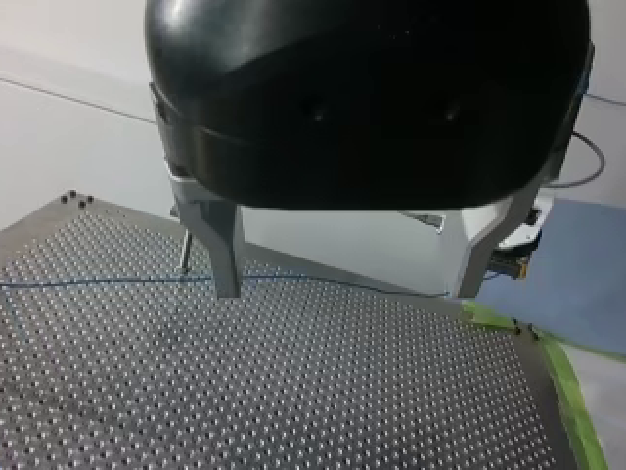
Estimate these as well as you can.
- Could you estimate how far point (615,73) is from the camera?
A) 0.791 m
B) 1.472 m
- B) 1.472 m
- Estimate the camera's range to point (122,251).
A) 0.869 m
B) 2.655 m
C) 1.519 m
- A) 0.869 m
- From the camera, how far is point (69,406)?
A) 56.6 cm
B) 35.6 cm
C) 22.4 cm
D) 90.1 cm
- A) 56.6 cm
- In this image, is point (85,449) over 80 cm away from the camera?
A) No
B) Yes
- A) No
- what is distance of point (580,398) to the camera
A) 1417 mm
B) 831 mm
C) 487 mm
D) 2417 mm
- B) 831 mm
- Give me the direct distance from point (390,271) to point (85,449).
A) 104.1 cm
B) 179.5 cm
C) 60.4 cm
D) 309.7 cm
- A) 104.1 cm
